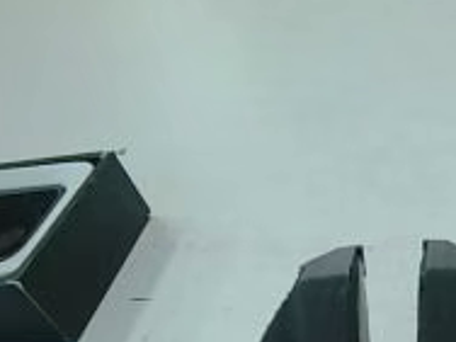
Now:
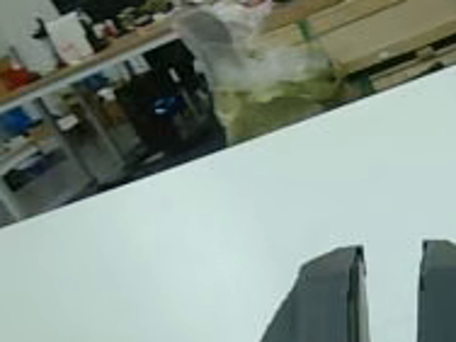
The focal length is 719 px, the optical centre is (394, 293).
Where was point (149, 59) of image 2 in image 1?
out of view
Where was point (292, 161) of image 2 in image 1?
out of view
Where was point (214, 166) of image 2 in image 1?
out of view
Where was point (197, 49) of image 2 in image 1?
out of view
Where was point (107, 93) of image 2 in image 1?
out of view
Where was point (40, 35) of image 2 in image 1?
out of view
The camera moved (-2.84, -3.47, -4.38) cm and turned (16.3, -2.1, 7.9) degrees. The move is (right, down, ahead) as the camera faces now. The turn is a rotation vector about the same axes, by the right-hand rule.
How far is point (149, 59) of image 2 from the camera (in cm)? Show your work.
In image 1: out of view, so can't triangulate
Depth by eye ≈ 325.0 cm
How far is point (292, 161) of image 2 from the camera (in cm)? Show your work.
In image 1: out of view, so can't triangulate
Depth by eye ≈ 60.2 cm
